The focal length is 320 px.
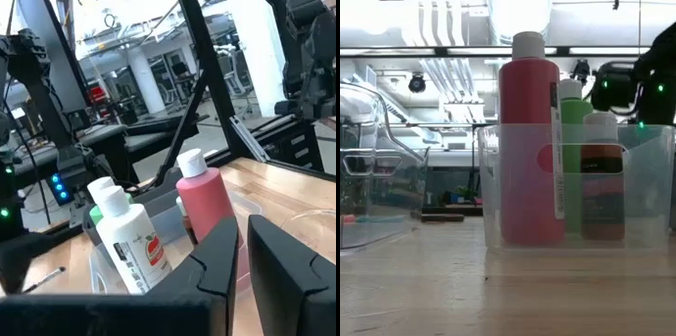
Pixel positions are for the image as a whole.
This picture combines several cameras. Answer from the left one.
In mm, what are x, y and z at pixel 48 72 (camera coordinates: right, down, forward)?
(-246, -199, 705)

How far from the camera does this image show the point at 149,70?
3963 mm

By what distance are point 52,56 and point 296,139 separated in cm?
83.8

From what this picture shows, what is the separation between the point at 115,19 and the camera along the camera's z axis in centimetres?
384.3

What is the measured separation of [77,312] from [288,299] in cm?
4.6

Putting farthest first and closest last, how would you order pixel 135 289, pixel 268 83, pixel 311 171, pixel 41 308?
1. pixel 268 83
2. pixel 311 171
3. pixel 135 289
4. pixel 41 308

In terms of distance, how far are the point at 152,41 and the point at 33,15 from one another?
9.678 ft

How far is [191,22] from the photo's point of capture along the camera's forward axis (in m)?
0.764

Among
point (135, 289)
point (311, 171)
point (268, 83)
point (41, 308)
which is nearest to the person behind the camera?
point (41, 308)

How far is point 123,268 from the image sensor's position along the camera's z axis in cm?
31.9

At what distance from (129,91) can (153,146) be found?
2.921 m

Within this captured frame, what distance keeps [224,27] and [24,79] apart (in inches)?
138.71

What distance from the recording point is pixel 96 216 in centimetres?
37.5

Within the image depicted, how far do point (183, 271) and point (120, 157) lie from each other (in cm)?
119.2

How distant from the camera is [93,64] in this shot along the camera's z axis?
12.982 feet

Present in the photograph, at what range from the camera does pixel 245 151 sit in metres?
0.825

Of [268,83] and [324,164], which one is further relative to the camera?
[268,83]

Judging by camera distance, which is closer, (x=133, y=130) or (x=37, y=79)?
(x=37, y=79)

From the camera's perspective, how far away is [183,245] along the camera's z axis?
516 mm

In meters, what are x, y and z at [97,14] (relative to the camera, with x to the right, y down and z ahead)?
(-0.800, -1.786, 3.836)

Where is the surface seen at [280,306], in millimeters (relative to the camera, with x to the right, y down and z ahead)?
(25, 31, 68)

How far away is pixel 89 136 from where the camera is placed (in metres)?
1.219

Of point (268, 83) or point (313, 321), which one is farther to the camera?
point (268, 83)
